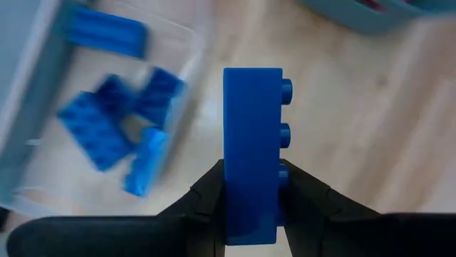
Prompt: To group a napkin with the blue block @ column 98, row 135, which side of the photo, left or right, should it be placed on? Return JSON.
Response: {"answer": "left"}

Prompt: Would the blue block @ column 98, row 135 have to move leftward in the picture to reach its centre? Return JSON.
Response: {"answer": "no"}

